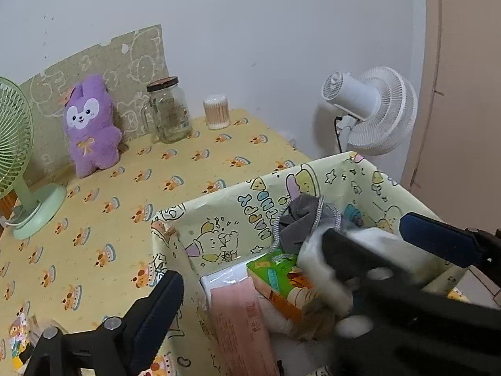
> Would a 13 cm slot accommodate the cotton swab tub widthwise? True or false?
True.
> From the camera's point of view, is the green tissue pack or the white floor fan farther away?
The white floor fan.
